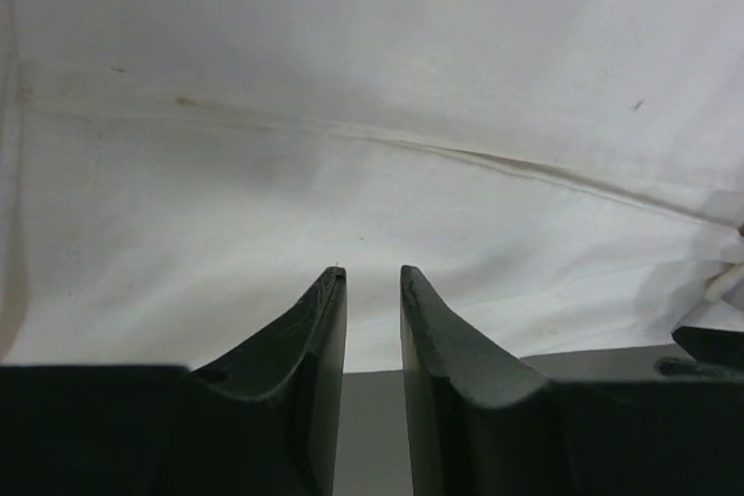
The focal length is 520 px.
Question: Check the distance from my fingertips to the white cloth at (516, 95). Roughly is fine.
Answer: Approximately 9 cm.

